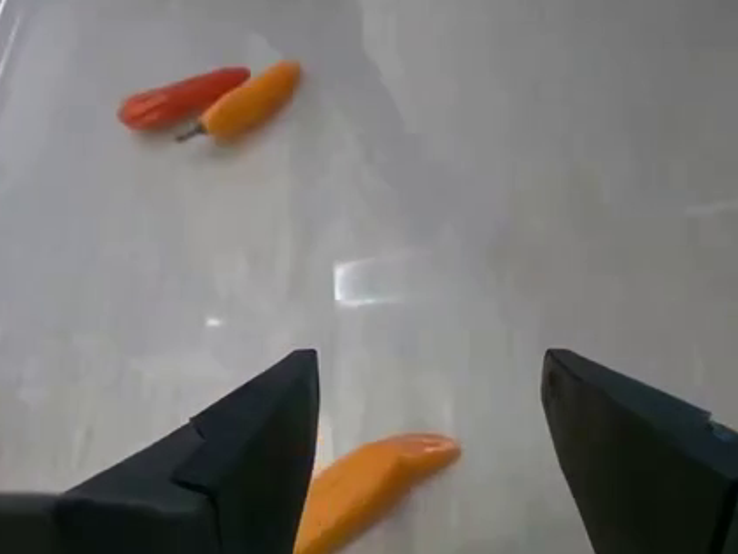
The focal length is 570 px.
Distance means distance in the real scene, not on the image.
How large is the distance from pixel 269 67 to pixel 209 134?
0.155 ft

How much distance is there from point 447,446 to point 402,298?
0.165 ft

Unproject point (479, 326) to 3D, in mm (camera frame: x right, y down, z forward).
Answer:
(35, 16, 178)

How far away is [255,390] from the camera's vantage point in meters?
0.086

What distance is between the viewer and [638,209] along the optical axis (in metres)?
0.188

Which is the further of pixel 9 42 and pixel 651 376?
pixel 9 42

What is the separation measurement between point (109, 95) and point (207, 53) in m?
0.049

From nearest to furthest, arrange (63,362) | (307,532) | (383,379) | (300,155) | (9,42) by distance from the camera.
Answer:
(307,532) → (383,379) → (63,362) → (300,155) → (9,42)

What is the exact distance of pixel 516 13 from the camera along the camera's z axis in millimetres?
245

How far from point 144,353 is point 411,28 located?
175 mm

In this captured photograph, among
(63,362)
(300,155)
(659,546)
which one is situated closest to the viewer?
(659,546)

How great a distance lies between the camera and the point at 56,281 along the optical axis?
0.216 metres

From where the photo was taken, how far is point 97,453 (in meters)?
0.180

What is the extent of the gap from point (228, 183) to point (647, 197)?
0.154 m

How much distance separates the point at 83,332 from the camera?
0.666 feet

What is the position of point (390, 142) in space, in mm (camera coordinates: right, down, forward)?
(8, -52, 221)

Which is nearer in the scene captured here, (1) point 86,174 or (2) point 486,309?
(2) point 486,309

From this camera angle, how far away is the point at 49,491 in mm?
176

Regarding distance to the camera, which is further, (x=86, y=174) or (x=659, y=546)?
(x=86, y=174)

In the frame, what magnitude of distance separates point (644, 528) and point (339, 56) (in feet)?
0.739

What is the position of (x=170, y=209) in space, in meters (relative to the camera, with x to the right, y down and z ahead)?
(-0.077, -0.026, 0.224)

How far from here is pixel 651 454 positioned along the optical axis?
70 mm

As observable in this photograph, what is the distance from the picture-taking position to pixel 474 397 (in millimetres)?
168
